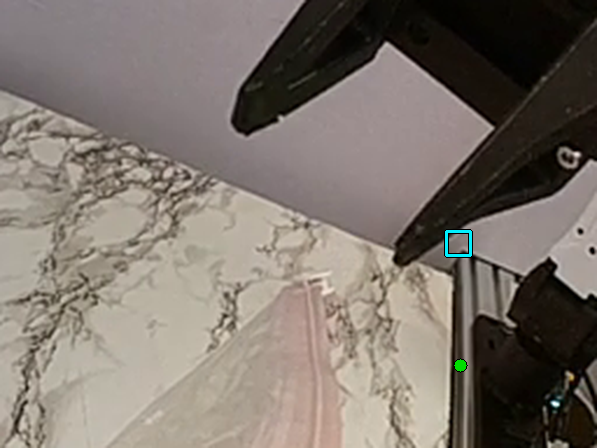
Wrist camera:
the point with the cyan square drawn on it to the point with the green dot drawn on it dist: 203 millimetres
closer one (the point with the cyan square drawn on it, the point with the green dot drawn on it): The point with the green dot drawn on it
